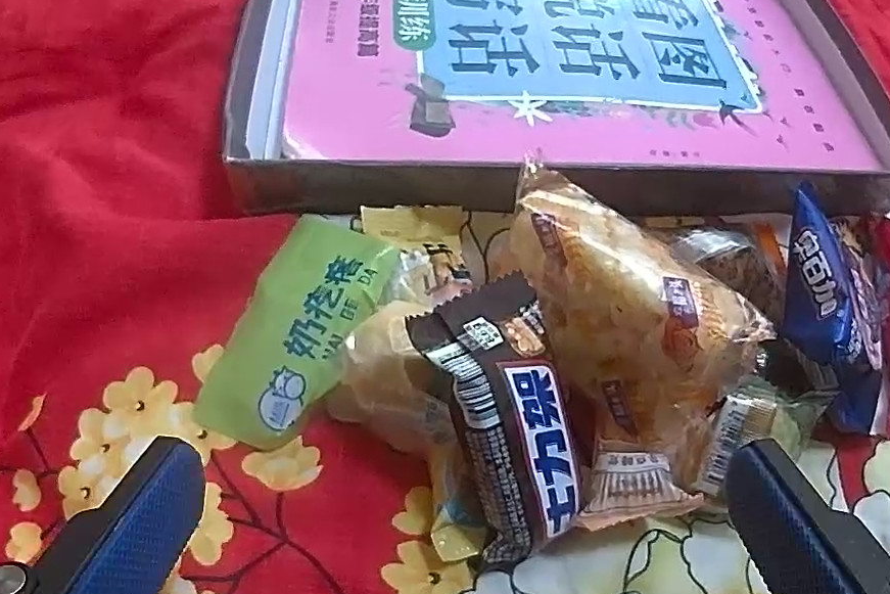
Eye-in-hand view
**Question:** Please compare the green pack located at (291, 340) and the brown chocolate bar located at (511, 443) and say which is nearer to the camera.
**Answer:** The brown chocolate bar

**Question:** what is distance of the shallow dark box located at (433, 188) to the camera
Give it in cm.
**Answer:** 21.6 cm

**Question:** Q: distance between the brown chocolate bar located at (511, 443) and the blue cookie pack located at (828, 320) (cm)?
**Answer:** 11.1 cm

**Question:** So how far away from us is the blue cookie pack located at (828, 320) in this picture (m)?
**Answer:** 0.180 m

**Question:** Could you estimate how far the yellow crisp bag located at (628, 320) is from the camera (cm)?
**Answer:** 16.7 cm

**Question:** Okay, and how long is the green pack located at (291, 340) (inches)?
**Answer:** 3.1 in

